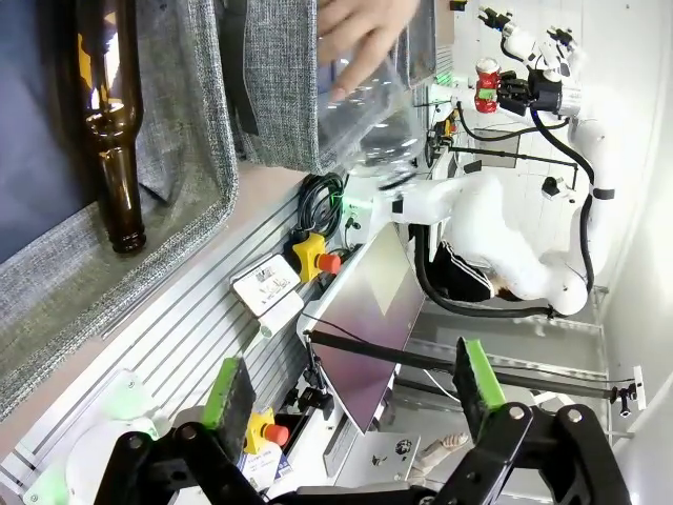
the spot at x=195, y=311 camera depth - 54.5 cm
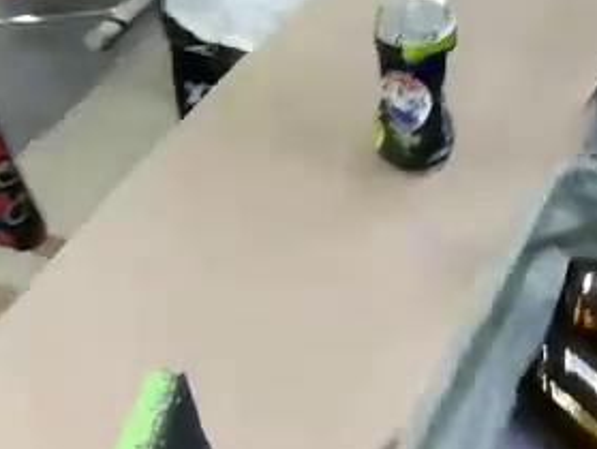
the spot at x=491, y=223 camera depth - 53.5 cm
